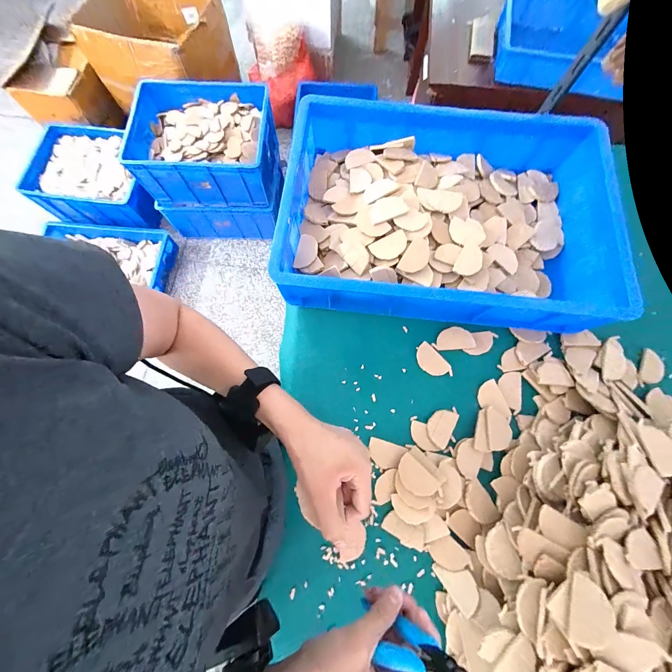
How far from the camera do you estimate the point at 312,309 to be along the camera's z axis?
567mm

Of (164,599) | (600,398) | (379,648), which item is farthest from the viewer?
(600,398)

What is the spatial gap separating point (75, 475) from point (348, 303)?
18.14 inches

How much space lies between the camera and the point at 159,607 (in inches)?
6.41

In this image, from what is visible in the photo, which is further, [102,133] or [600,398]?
[102,133]

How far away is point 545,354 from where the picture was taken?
0.541 metres

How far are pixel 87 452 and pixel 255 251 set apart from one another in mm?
1435

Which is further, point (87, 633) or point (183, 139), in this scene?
point (183, 139)

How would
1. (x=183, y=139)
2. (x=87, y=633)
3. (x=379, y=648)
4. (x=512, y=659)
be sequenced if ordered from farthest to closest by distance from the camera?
(x=183, y=139)
(x=512, y=659)
(x=379, y=648)
(x=87, y=633)

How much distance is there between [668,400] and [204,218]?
161.0cm

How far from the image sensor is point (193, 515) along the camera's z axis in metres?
0.186

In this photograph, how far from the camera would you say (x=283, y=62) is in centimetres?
147.5

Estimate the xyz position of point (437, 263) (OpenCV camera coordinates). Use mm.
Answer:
(188, -135, 529)

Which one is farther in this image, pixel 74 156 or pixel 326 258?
pixel 74 156

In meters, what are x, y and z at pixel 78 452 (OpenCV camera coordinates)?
(-0.125, 0.056, 0.139)

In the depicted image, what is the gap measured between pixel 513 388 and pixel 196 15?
2.100 meters

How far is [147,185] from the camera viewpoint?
1.180m

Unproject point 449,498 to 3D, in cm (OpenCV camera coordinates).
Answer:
(18.1, 25.8, 45.6)

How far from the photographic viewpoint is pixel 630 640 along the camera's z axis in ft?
1.055

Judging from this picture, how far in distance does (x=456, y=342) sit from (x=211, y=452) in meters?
0.472

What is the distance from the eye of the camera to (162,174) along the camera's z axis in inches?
43.99

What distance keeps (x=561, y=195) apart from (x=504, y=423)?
1.702 feet

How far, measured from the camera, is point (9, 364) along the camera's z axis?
0.122 meters
